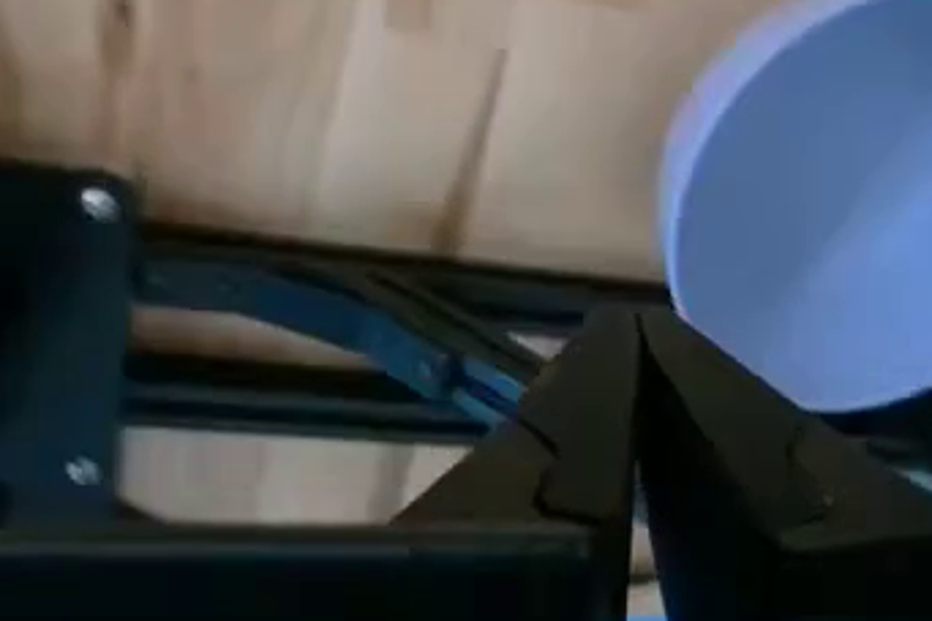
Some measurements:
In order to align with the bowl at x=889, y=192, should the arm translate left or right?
right
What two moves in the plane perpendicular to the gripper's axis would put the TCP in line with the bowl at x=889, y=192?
4.1 inches right, 1.9 inches down
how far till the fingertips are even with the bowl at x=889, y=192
7.8 inches
